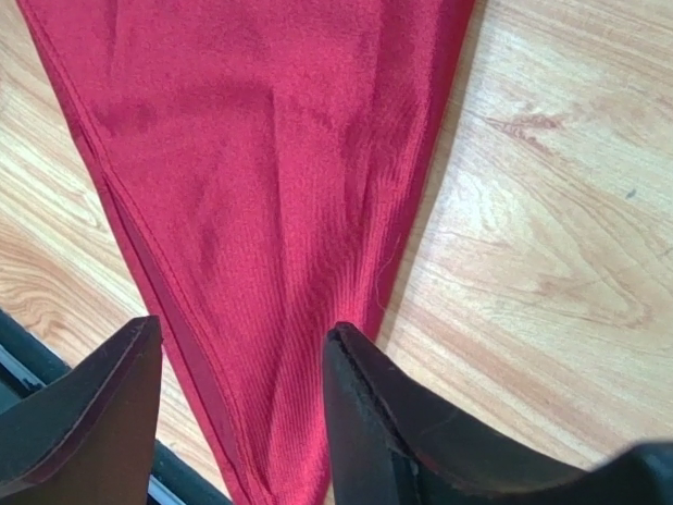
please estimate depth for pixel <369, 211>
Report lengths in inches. 10.2 inches
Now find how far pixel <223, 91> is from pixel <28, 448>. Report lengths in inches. 8.8 inches
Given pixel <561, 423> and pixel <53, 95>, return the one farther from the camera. pixel <53, 95>
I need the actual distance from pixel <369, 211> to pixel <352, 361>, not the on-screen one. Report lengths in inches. 5.9 inches
